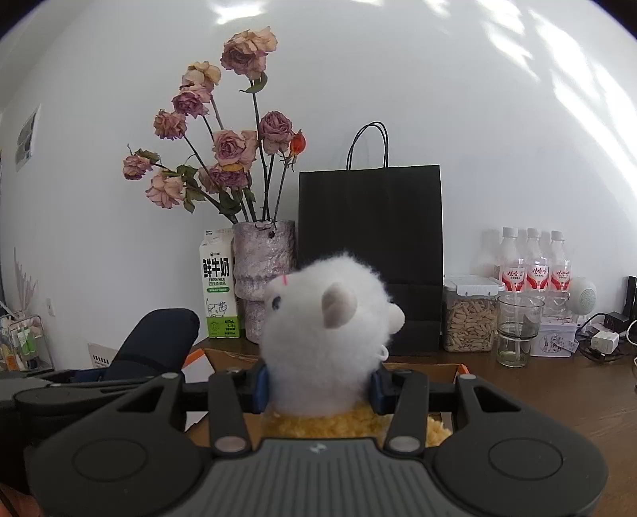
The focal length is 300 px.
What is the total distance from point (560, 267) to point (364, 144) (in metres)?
0.488

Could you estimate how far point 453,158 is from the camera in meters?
0.523

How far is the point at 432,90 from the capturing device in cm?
50.0

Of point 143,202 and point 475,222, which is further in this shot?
point 143,202

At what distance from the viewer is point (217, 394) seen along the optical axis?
0.078m

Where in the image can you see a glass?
[517,330]

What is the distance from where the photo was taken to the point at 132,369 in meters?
0.182

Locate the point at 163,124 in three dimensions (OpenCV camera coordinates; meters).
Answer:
(-0.296, -0.311, 0.444)

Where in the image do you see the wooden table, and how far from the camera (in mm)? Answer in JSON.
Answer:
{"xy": [557, 397], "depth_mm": 293}

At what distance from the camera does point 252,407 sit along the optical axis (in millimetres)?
91

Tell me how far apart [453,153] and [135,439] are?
647 mm

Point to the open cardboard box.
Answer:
(422, 368)

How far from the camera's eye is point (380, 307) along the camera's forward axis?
111 millimetres

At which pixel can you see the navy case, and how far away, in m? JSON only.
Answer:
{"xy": [163, 338], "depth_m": 0.208}

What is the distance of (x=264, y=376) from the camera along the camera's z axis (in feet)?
0.344

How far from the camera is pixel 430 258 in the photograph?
18.26 inches

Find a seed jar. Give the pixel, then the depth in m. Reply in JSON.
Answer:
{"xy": [469, 318], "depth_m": 0.472}

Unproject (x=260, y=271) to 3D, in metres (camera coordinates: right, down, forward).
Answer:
(-0.109, -0.029, 0.542)

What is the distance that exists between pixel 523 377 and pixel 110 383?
50.4cm

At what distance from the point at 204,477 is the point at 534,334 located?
0.512m

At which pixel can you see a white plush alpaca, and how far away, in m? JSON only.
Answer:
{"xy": [330, 318], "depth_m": 0.101}

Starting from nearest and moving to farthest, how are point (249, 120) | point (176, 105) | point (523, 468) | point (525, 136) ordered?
point (523, 468)
point (176, 105)
point (525, 136)
point (249, 120)

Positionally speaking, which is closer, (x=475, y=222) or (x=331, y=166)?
(x=475, y=222)
